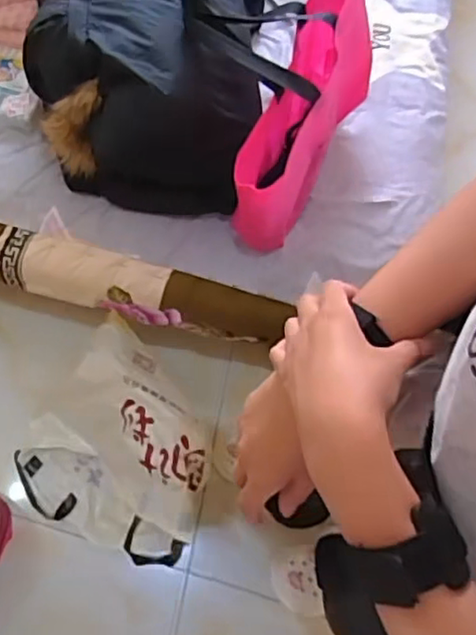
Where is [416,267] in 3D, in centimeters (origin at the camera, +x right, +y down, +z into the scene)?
(11.4, -3.9, 43.0)

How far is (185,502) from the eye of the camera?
1088 mm

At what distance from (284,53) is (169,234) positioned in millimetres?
432

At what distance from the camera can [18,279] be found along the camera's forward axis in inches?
38.65

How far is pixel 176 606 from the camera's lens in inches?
48.65

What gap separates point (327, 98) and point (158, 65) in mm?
220

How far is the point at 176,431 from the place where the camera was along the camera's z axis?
108.6 centimetres

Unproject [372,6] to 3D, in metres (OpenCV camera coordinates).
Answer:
(0.241, -0.561, 1.053)

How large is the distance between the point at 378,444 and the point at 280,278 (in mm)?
613

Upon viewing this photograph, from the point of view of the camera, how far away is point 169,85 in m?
0.723

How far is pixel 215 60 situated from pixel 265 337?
44.2cm

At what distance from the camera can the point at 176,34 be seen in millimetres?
754

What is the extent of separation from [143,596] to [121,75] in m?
0.955

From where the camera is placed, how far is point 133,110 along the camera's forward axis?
74.2 centimetres

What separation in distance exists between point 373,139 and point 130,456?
70.8 centimetres

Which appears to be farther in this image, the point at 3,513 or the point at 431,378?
the point at 3,513

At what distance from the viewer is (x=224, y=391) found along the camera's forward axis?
1.667 m

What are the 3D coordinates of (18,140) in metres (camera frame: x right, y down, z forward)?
(-0.375, -0.301, 0.956)

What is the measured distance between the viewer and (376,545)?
0.337 metres
